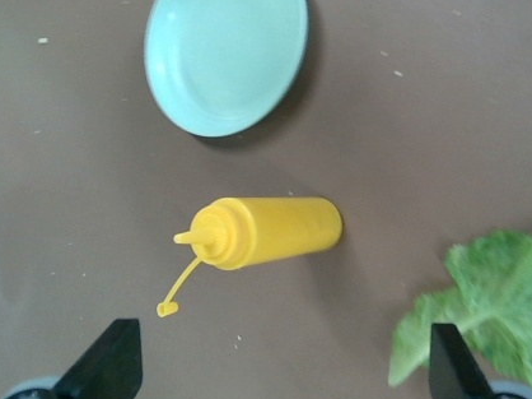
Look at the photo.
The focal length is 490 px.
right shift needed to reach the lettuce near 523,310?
yes
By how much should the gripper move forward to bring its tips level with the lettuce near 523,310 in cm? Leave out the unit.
17.1
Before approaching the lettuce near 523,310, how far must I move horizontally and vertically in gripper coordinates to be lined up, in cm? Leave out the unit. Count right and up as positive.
15.3, -7.0
